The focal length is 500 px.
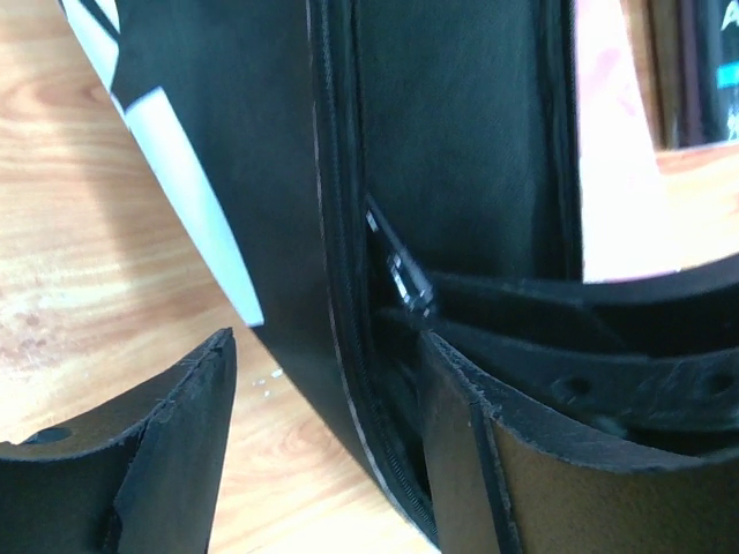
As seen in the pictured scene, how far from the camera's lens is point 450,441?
0.355 feet

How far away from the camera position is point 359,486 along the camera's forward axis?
30.7 cm

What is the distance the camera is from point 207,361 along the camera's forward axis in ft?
0.362

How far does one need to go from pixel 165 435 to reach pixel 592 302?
13.8cm

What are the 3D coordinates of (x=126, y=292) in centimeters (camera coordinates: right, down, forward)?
(-12.0, 0.8, 23.7)

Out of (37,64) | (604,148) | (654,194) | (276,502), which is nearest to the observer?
(37,64)

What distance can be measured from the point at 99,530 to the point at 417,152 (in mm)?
188

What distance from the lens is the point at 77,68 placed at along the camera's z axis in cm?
22.0

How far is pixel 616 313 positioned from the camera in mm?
163

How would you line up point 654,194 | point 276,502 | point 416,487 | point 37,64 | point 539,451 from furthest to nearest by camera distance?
point 654,194, point 276,502, point 37,64, point 416,487, point 539,451

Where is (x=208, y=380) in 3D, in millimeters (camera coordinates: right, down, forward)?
(-35, 23, 106)

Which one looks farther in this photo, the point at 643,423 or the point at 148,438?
the point at 643,423

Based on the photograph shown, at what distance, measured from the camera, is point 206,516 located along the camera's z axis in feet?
0.353

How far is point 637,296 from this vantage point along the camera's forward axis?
161 millimetres

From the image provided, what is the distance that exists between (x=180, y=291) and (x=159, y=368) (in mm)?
41

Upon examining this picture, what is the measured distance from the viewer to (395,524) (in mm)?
322

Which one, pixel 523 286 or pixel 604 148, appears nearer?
pixel 523 286

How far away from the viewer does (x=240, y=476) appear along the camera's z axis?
271 millimetres

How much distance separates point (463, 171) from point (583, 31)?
0.187m

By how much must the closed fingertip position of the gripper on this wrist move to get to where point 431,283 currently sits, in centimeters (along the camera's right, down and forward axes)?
(3.7, -1.6, 4.8)

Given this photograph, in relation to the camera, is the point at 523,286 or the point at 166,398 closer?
the point at 166,398

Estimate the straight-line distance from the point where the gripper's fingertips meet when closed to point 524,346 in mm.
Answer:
62

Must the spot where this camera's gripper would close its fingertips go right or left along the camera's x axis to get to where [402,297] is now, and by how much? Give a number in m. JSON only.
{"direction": "right", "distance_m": 0.025}

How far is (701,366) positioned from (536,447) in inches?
2.96

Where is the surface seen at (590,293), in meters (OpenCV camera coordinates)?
(0.073, 0.006, 0.172)

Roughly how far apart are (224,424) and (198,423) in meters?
0.029

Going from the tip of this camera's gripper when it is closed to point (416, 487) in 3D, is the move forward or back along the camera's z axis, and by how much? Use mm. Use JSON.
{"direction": "forward", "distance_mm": 27}
